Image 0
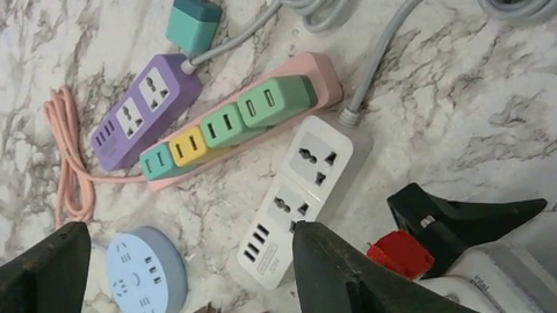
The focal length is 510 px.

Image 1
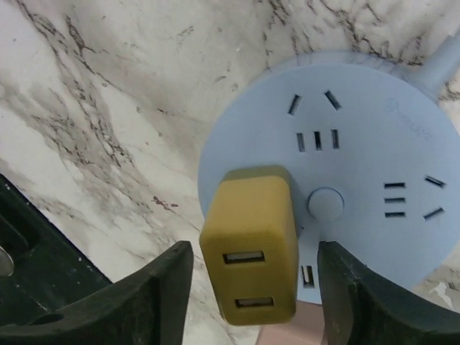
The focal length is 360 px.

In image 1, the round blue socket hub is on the right.
